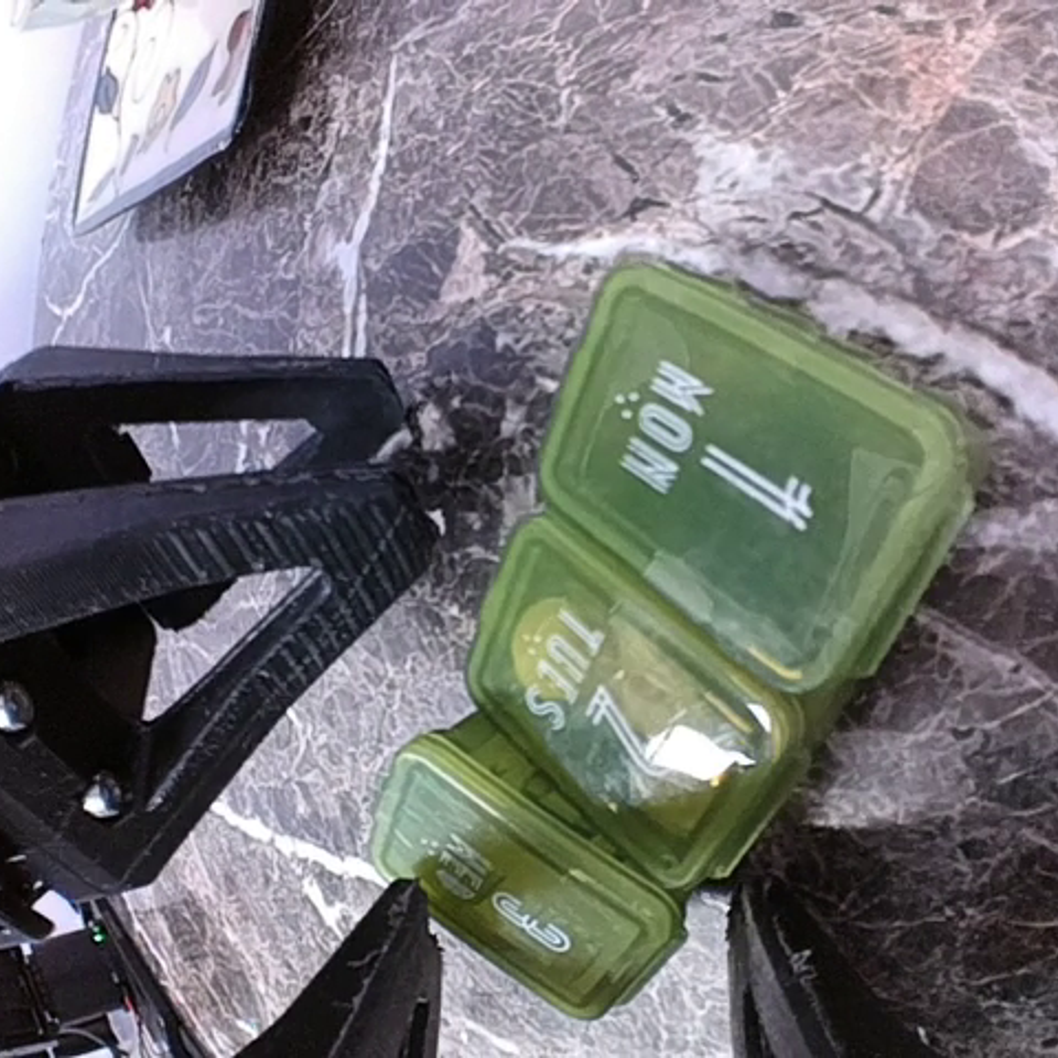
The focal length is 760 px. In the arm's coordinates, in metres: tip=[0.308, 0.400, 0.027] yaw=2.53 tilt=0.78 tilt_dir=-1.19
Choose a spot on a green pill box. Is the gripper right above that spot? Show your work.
Green pill box: at (512, 869)
Spot straight below the gripper: (586, 913)
Gap right in the picture ≈ 0.000 m
Gap up in the picture ≈ 0.012 m
Picture right, in the arm's axes = (cos(yaw), sin(yaw)) = (cos(2.53), sin(2.53)) = (-0.819, 0.574)
Picture up, in the arm's axes = (-sin(yaw), cos(yaw)) = (-0.574, -0.819)
Move = gap right × picture right + gap up × picture up = 0.000 × (-0.819, 0.574) + 0.012 × (-0.574, -0.819) = (-0.007, -0.010) m
New position = tip + move = (0.308, 0.400) + (-0.007, -0.010) = (0.301, 0.390) m
Distance to move = √((-0.007)² + (-0.010)²) = 0.012 m
Lined up (within 0.02 m)? 0.012 < 0.02, so yes
